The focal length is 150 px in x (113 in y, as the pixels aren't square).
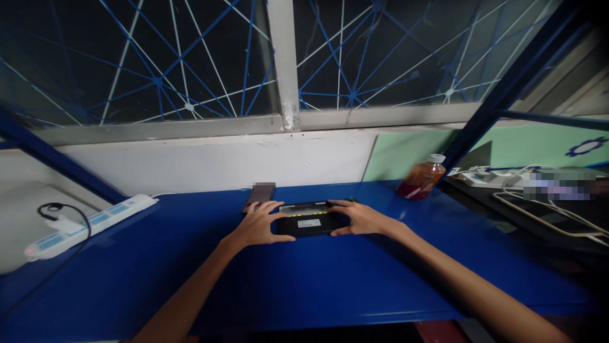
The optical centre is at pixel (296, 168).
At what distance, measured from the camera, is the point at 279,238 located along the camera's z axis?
0.317m

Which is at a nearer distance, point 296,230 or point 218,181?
point 296,230

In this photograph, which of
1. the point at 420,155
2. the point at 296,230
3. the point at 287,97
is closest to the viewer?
the point at 296,230

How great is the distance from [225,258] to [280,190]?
285 millimetres

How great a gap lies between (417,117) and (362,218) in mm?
502

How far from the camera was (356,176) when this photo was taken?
1.767 ft

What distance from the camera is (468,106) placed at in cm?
49.0

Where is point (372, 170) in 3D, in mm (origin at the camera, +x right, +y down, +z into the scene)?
(266, 11, 513)

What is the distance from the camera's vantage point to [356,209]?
12.69 inches

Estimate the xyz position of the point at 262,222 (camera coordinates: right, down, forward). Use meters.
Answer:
(-0.076, 0.158, 0.322)

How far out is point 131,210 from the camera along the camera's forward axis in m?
0.468

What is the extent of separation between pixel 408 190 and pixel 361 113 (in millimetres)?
343

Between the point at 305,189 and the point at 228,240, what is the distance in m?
0.311

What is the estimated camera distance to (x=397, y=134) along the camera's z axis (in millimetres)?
420

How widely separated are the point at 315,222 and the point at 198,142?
1.480ft

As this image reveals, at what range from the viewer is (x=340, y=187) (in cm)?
56.4

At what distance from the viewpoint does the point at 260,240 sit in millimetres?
296

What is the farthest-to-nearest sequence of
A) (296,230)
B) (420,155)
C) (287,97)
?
(420,155) → (287,97) → (296,230)

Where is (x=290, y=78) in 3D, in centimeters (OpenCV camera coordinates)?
(-1.6, -29.6, 36.7)

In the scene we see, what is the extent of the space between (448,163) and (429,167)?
17.4 cm

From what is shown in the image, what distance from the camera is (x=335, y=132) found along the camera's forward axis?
451 millimetres

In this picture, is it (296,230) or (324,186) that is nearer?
(296,230)
